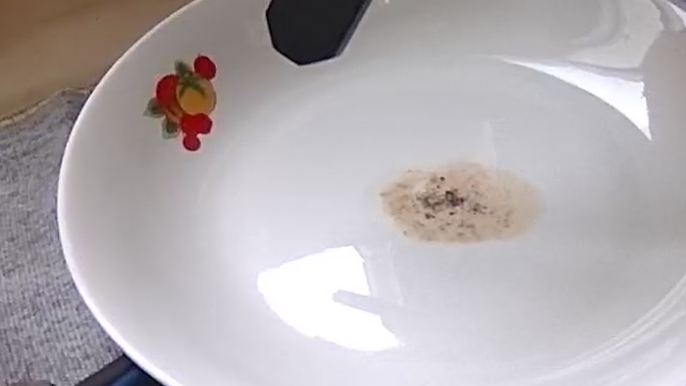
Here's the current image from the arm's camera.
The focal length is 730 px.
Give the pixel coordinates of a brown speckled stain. (459, 203)
